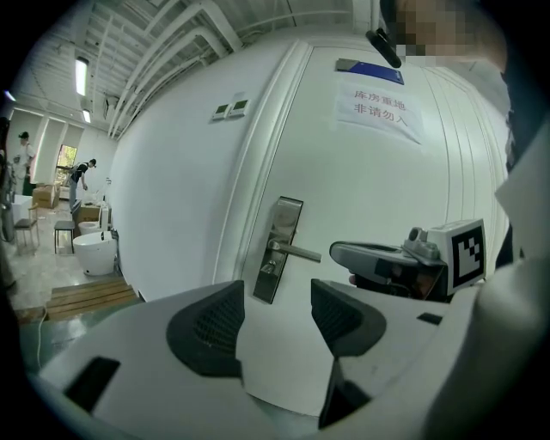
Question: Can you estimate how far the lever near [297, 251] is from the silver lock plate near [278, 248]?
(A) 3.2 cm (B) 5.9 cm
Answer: (B) 5.9 cm

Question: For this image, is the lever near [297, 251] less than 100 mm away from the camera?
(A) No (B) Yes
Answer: (A) No

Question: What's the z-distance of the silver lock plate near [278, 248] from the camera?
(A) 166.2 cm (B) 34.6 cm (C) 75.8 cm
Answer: (B) 34.6 cm

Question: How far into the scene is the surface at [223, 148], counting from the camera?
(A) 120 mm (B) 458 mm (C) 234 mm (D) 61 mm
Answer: (B) 458 mm

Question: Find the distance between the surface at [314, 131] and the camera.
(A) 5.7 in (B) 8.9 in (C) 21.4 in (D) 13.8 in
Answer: (D) 13.8 in

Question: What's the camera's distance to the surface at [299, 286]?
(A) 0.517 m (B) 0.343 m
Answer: (B) 0.343 m

